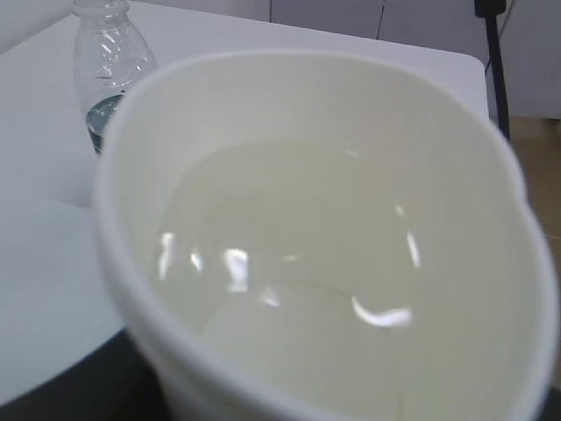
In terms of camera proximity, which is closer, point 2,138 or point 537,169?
point 2,138

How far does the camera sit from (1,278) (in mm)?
303

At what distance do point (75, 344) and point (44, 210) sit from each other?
13.2cm

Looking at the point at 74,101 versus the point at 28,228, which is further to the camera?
the point at 74,101

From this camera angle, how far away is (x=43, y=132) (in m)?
0.429

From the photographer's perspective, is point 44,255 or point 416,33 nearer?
point 44,255

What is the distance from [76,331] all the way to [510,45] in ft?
4.673

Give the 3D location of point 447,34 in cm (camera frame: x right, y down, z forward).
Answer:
(48.2, -46.7, 125.7)

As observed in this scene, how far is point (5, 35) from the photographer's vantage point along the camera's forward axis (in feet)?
1.811

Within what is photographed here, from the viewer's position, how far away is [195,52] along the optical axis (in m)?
0.572

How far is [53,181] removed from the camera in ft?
1.242

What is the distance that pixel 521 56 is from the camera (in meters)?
1.333

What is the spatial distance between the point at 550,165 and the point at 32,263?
1.504 meters

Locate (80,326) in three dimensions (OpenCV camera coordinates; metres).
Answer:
(-0.128, 0.083, 0.278)

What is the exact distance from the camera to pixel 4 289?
297 millimetres

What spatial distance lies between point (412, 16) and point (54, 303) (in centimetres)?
120.9

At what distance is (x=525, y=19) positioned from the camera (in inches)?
49.26
